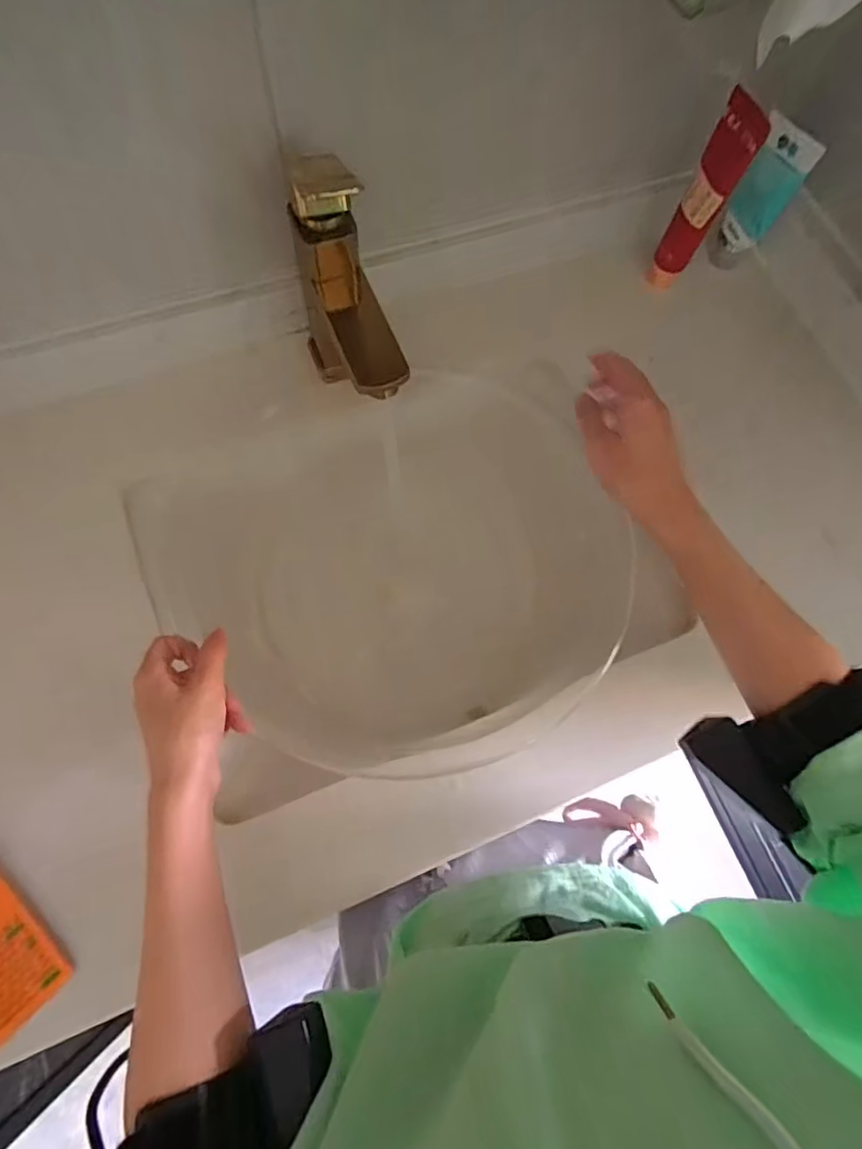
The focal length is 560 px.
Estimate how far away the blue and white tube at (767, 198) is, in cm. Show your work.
Edges: (796, 125), (725, 268)
Real span ≈ 15.5 cm
Span in pixels = sqrt((796 - 725)^2 + (268 - 125)^2) = 160 px
Depth = focal length * real span / span in pixels = 560 * 15.5 / 160 = 54.2 cm
